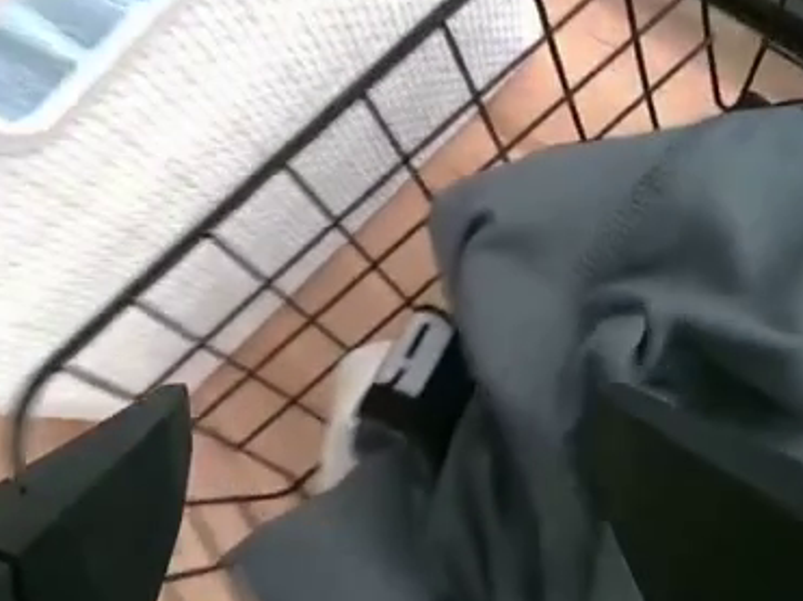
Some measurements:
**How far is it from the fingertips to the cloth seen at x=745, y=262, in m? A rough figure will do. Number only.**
0.08

